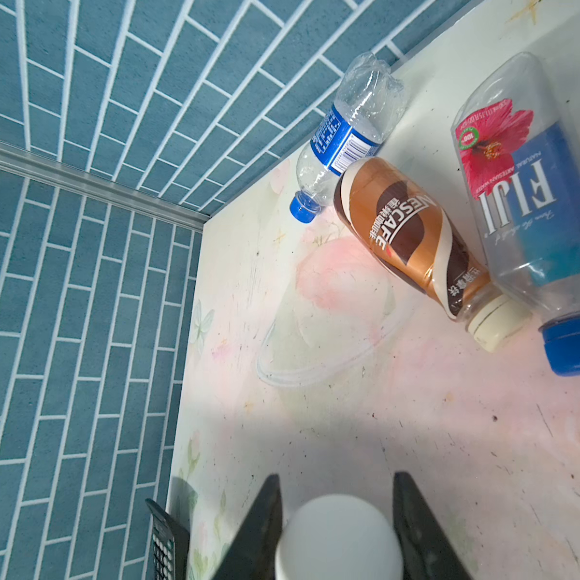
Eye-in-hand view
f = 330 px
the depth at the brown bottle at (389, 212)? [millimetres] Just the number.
227

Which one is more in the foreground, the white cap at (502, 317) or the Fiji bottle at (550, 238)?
Fiji bottle

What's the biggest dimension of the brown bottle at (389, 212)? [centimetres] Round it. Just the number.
16

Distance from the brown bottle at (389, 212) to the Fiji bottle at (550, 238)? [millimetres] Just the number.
101

